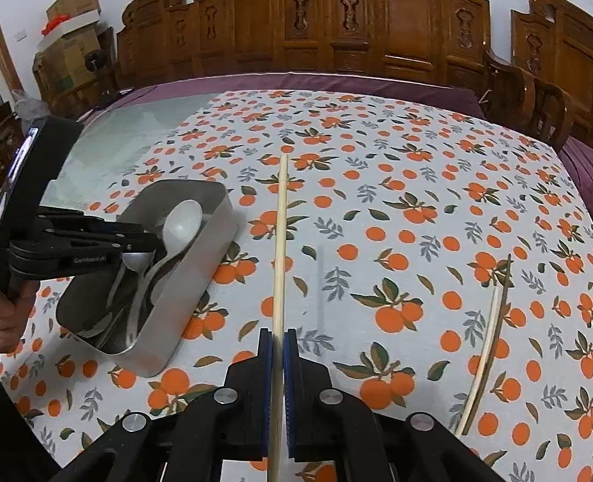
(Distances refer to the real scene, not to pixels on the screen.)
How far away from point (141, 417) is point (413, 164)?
17.02 inches

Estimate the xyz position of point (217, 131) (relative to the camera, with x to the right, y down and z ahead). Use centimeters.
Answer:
(-14.9, -21.6, 52.7)

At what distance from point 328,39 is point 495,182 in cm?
106.5

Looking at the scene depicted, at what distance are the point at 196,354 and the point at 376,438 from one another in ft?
0.688

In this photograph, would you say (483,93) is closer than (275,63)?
Yes

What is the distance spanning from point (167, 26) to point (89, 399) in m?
1.832

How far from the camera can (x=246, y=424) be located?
0.068m

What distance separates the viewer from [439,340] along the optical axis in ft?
0.726

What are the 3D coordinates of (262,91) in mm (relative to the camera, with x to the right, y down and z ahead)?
(-81, -384, 674)

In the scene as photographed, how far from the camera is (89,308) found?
25.2 centimetres

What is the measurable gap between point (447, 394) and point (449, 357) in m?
0.033

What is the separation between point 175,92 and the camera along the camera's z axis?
3.937 ft

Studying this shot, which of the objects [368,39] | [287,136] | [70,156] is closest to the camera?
[287,136]

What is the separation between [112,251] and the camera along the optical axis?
0.578ft

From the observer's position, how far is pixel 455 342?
21.8 cm

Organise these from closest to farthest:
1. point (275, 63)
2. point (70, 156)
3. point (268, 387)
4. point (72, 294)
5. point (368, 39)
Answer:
1. point (268, 387)
2. point (72, 294)
3. point (70, 156)
4. point (368, 39)
5. point (275, 63)

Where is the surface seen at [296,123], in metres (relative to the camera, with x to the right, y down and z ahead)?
(0.003, -0.220, 0.514)

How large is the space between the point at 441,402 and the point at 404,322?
7.9 centimetres

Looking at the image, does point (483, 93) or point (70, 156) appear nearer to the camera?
point (70, 156)

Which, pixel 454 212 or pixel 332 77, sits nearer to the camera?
pixel 454 212

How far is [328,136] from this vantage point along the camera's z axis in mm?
469

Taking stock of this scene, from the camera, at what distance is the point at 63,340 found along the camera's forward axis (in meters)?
0.242

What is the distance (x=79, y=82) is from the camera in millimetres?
1276
